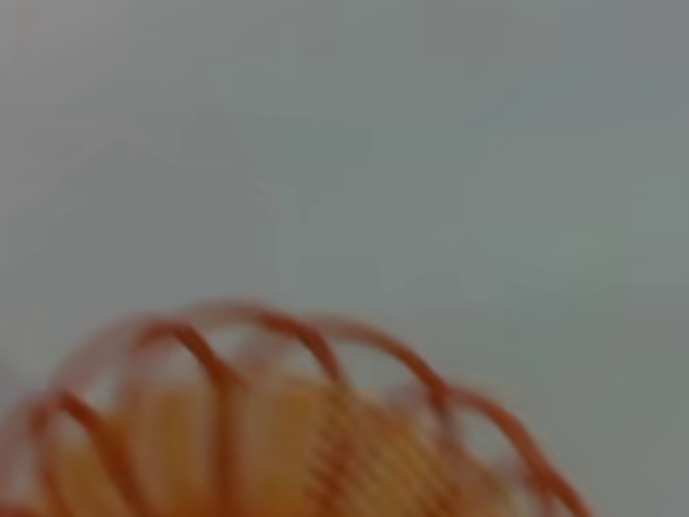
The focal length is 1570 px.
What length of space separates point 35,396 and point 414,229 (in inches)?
4.47

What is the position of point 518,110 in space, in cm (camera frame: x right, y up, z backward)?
(5.0, 4.3, -45.8)

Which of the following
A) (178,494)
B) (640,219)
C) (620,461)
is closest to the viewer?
(178,494)

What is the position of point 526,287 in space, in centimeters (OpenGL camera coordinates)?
(4.7, -0.7, -40.9)

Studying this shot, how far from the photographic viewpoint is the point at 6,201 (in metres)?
0.401

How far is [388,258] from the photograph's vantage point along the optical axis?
40.9 cm

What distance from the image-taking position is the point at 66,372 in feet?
1.200

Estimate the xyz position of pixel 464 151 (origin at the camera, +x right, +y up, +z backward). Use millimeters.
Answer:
(33, 30, -442)

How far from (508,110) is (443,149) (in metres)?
0.028

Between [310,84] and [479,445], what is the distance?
0.132 meters

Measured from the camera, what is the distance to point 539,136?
0.452m

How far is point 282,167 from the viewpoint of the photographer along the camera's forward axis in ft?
1.398

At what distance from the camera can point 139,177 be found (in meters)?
0.415

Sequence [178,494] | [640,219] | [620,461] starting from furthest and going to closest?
[640,219]
[620,461]
[178,494]

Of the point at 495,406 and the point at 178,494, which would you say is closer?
the point at 178,494

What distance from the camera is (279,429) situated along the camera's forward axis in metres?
0.332

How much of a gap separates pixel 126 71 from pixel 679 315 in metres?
0.166

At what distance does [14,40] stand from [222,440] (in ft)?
0.545

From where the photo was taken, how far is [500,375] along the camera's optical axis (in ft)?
1.270

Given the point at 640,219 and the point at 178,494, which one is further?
the point at 640,219

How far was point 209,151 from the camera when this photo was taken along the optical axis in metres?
0.426

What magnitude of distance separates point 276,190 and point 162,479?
0.383 ft

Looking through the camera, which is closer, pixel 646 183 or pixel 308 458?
pixel 308 458
